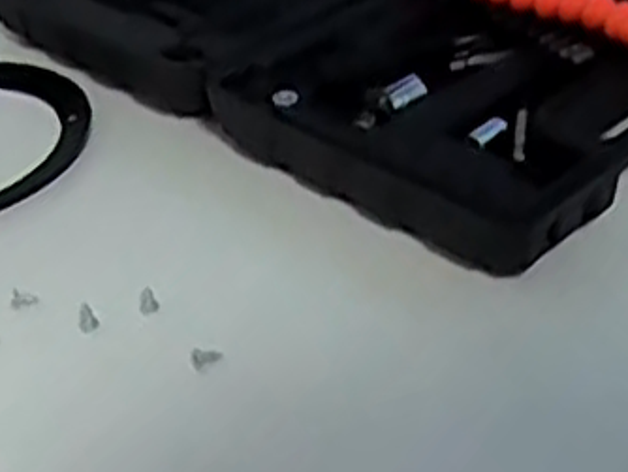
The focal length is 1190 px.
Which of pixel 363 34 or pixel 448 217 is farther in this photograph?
pixel 363 34

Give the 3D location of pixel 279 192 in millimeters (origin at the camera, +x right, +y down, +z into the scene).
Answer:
(-14, -17, 470)

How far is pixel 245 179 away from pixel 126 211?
0.162ft

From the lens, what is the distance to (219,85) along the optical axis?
0.49m

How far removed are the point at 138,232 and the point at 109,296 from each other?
0.04 metres

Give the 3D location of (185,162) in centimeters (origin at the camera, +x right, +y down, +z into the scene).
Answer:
(-5.4, -3.1, 49.5)

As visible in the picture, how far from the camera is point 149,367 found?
392 mm

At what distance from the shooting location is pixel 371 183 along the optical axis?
0.44 meters

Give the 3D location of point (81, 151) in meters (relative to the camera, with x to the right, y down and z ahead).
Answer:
(-0.099, -0.036, 0.510)

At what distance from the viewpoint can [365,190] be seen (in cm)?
44.3

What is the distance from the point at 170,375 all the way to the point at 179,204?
0.322 ft

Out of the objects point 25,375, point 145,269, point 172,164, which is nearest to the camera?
point 25,375

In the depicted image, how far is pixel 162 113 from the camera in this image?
53.1cm

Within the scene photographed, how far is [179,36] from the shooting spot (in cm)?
55.1

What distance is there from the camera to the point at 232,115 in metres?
0.48

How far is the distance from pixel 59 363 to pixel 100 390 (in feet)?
0.07

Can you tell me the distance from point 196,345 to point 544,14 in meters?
0.22

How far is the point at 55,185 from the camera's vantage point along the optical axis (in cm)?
48.9

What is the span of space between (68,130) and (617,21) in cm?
23.8

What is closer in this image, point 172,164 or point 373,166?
point 373,166

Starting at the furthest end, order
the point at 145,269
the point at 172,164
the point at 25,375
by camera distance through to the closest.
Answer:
the point at 172,164, the point at 145,269, the point at 25,375

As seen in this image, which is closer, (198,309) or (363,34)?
(198,309)

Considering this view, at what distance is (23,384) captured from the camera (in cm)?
38.7
